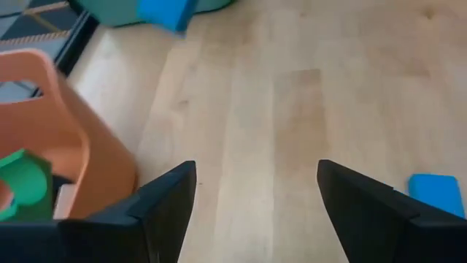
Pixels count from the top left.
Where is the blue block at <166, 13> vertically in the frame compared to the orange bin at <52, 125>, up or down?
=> up
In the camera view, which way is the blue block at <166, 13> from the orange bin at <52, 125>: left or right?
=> right
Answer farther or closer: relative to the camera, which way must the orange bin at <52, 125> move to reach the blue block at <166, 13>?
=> closer
